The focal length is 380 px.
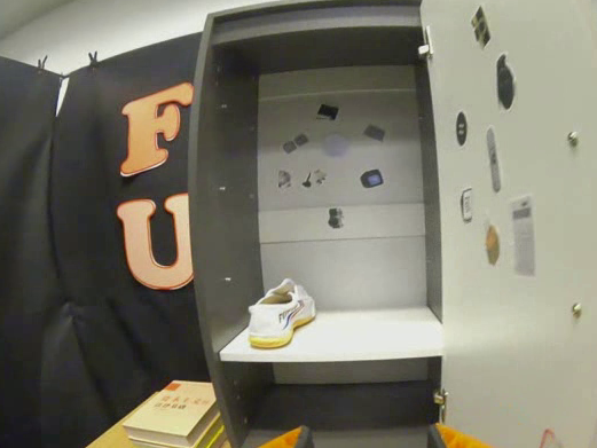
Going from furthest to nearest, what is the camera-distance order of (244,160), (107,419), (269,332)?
(107,419), (244,160), (269,332)

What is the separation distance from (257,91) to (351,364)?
0.692 metres

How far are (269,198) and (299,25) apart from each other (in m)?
0.401

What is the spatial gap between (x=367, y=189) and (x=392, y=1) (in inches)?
16.82

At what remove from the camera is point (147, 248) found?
3.262 ft

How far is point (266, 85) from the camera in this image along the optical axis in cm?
80.1

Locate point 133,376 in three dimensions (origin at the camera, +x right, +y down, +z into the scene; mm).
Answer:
(-537, 509, 999)

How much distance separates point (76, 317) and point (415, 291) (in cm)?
99.4

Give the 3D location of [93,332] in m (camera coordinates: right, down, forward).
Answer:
(-0.650, 0.348, 0.992)

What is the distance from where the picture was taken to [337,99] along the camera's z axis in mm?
771

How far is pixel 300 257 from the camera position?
2.496 feet

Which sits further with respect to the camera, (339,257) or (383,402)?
(339,257)

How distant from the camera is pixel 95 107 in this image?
1094 mm

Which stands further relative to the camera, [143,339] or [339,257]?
[143,339]

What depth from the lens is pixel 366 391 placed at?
62.3 centimetres

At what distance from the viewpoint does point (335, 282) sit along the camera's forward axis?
0.746 metres

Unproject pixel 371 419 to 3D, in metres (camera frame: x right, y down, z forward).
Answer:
(0.109, 0.363, 0.522)

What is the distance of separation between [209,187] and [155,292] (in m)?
0.580

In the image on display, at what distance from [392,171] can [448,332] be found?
0.424 metres

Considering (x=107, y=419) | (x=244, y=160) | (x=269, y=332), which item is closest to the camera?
(x=269, y=332)

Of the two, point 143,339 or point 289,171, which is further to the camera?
point 143,339

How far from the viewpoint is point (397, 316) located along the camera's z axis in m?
0.614

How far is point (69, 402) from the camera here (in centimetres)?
87.8
